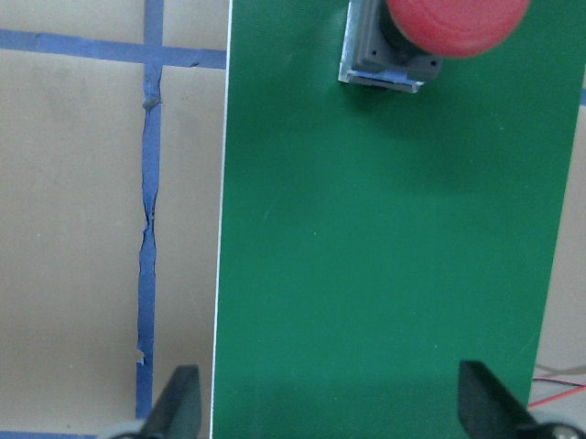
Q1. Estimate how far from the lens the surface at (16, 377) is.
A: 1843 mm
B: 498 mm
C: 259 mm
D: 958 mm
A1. C

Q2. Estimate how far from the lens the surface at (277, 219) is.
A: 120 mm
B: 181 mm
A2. B

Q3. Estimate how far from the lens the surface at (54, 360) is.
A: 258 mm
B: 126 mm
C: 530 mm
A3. A

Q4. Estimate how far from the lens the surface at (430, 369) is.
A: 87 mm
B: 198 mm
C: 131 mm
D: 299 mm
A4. B

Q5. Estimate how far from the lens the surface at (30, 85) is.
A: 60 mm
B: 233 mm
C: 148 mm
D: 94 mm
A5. B

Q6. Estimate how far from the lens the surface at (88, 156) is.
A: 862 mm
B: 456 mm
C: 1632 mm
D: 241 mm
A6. D

